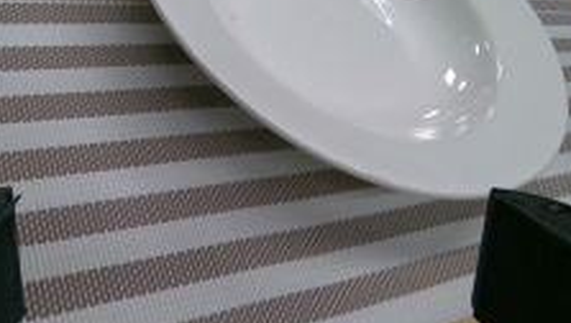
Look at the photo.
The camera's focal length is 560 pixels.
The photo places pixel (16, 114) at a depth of 17.8 cm.
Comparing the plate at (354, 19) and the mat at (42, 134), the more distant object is the plate.
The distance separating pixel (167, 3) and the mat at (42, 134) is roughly 6.1 cm.
